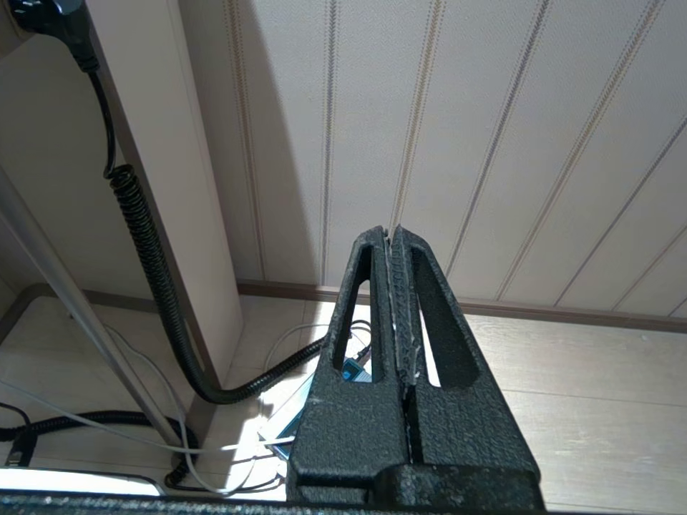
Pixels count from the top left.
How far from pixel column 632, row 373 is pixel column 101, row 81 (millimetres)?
About 1012 millimetres.

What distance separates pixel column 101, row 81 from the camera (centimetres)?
About 37.6 centimetres.

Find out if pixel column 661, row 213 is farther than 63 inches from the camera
No.

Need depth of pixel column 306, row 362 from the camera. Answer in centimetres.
About 93.4 centimetres.

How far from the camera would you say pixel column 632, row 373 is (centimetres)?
About 90.0 centimetres.

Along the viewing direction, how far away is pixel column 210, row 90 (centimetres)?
About 65.7 centimetres.

